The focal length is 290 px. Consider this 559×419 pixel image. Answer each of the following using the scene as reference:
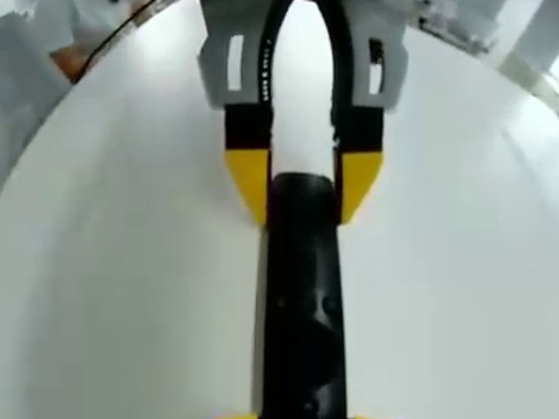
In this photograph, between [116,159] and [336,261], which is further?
[116,159]

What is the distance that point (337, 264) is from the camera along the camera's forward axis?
0.142 metres

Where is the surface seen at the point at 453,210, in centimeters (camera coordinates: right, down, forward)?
(14.2, -0.6, 20.8)

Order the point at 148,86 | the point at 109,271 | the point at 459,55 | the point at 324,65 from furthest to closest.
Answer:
the point at 459,55 > the point at 324,65 > the point at 148,86 > the point at 109,271

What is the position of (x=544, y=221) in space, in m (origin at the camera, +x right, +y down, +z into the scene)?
(0.310, -0.010, 0.236)

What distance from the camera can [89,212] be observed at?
0.166 meters

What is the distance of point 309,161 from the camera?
21.1 centimetres

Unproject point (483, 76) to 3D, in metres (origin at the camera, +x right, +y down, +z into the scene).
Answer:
(0.446, -0.342, 0.495)

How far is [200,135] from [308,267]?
0.464ft

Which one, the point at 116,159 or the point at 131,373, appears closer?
the point at 131,373

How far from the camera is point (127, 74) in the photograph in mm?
275

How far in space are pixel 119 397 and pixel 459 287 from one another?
0.726 ft

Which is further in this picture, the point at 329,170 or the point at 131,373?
the point at 329,170

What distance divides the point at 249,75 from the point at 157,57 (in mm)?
257

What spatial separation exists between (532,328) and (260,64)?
268mm

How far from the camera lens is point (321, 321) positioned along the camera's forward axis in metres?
0.118

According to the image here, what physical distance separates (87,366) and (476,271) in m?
0.264

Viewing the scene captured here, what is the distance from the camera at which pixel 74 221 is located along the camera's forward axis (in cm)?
16.1

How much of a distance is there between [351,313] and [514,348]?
14.2cm

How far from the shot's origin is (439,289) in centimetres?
16.4

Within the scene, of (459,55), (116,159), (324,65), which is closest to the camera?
(116,159)

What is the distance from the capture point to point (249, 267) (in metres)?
0.157

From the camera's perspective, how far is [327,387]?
9.9 centimetres
